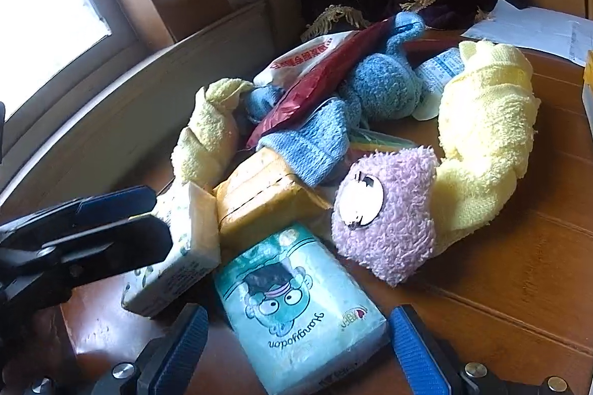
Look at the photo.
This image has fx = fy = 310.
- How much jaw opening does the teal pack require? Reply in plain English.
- 5.6 cm wide.
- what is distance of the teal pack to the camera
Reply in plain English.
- I'd estimate 12.2 cm.
